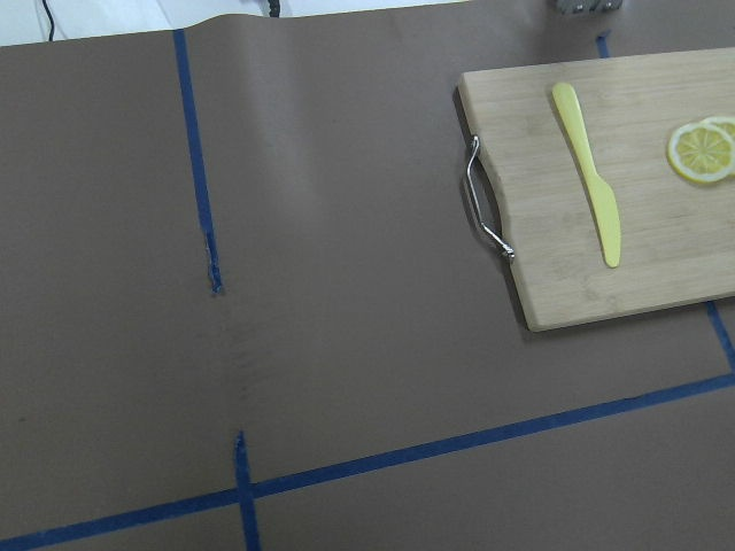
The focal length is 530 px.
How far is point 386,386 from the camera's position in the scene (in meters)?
0.40

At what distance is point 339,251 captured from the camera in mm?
432

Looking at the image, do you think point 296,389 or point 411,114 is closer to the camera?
point 296,389

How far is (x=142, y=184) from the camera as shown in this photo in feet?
1.41

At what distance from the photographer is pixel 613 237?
44.4cm

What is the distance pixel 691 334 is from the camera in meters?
0.44

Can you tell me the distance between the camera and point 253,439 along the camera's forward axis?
0.38 metres

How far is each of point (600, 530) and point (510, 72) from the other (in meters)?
0.39

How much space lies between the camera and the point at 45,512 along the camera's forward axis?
35.2 centimetres

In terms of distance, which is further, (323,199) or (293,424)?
(323,199)

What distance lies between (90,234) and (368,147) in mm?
235

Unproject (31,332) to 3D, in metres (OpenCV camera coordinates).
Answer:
(-0.244, 0.039, 0.386)

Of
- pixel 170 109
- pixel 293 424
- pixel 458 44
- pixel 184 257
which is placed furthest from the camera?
pixel 458 44

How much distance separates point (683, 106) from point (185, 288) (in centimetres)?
47.2

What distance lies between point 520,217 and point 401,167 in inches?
4.32

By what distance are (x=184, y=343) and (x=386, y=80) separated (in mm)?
290

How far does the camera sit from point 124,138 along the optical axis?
0.44 meters

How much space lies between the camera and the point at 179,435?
1.234 feet

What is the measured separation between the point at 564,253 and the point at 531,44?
223 mm

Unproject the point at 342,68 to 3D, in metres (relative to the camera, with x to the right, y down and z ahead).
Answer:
(-0.023, -0.192, 0.487)

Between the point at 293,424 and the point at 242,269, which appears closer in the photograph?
the point at 293,424

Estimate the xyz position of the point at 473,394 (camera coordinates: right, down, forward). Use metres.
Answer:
(0.081, 0.088, 0.408)

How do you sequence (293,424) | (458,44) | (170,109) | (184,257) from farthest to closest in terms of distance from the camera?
1. (458,44)
2. (170,109)
3. (184,257)
4. (293,424)
